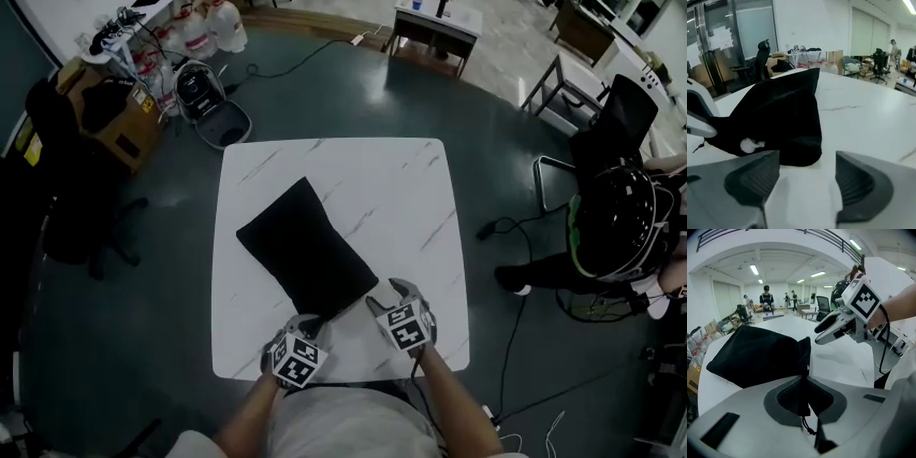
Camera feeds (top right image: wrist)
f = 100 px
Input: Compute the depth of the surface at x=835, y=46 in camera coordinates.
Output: roughly 2.43 metres
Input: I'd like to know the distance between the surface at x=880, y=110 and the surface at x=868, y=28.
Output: roughly 4.72 metres
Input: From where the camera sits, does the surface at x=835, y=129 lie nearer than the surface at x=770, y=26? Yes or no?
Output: yes
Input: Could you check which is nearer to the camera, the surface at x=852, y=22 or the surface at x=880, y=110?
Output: the surface at x=880, y=110
